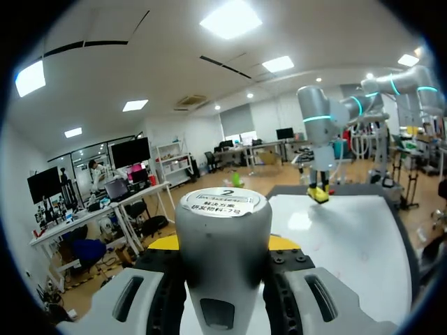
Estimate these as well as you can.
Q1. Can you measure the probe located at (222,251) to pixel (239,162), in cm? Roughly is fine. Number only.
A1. 570

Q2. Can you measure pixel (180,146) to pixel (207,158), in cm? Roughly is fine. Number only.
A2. 122

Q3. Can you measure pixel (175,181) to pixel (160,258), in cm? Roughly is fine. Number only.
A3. 507

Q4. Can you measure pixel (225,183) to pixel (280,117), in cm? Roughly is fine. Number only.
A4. 348

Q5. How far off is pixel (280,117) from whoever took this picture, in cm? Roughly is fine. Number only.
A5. 476

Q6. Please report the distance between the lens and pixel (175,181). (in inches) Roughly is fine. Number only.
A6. 190

